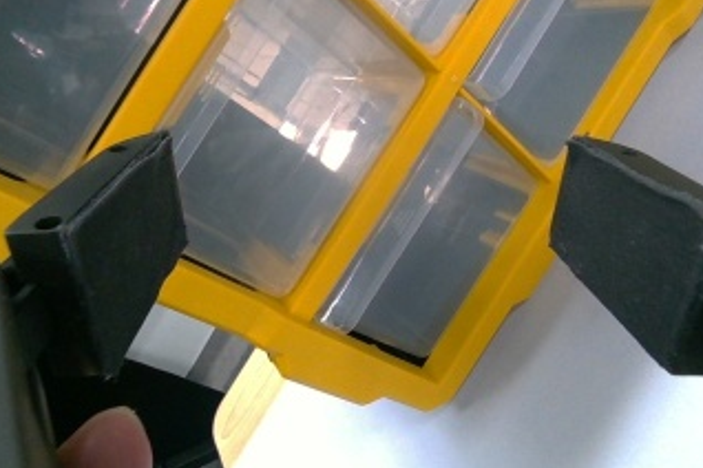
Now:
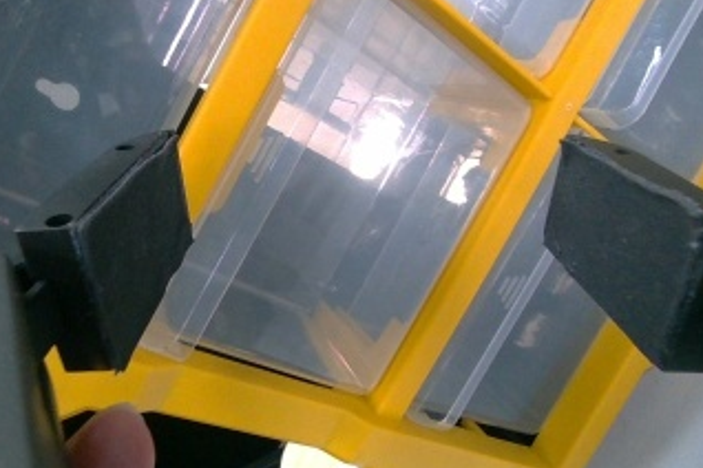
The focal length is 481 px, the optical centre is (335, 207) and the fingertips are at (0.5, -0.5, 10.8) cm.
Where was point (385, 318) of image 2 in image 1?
[296, 242]
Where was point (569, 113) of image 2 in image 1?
[454, 84]
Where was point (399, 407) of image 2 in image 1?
[307, 311]
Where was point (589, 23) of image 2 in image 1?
[473, 17]
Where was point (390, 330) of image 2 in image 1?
[300, 250]
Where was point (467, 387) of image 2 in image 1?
[363, 301]
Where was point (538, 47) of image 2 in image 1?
[435, 34]
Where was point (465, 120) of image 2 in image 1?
[372, 85]
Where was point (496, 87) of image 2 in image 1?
[401, 61]
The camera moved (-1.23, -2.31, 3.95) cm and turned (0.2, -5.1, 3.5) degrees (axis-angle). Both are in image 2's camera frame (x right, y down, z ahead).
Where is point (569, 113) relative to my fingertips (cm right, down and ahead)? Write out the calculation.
Same point in image 1: (454, 84)
Lens distortion: small
Without the rotation = (454, 84) rotated by (-0.2, 5.1, -3.5) degrees = (492, 74)
Parallax in x = 492 - 569 = -77 px
Pixels from centre = 492 - 335 = 157 px
Depth = (focal length * move right - pixels from centre * move ahead) / parallax = (481 * (-1.23) - 157 * 3.95) / (-77) = (-591.63 - 620.15) / (-77) = -1211.78 / (-77) = 15.7 cm
Right of the camera = (x - centre x) * depth / focal length = (569 - 335) * 15.7 / 481 = 7.6 cm
Down from the camera = (y - centre y) * depth / focal length = (113 - 207) * 15.7 / 481 = -3.1 cm
Offset = (right, down, depth) - fingertips = (7.6, -3.1, 15.7) - (0.5, -0.5, 10.8) = (7.1, -2.6, 4.9) cm
If I closed now, would that point be between the fingertips? no
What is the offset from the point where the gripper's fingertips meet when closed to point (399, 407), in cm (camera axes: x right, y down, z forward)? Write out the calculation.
Same point in image 1: (307, 311)
Lens distortion: small
Without the rotation = (307, 311) rotated by (-0.2, 5.1, -3.5) degrees = (356, 313)
Parallax in y = 313 - 407 = -94 px
Pixels from centre = 313 - 207 = 106 px
Depth = (focal length * move down - pixels from centre * move ahead) / parallax = (481 * (-2.31) - 106 * 3.95) / (-94) = (-1111.11 - 418.7) / (-94) = -1529.81 / (-94) = 16.3 cm
Right of the camera = (x - centre x) * depth / focal length = (399 - 335) * 16.3 / 481 = 2.2 cm
Down from the camera = (y - centre y) * depth / focal length = (407 - 207) * 16.3 / 481 = 6.8 cm
Offset = (right, down, depth) - fingertips = (2.2, 6.8, 16.3) - (0.5, -0.5, 10.8) = (1.7, 7.3, 5.5) cm
If I closed now, would that point be between the fingertips? no
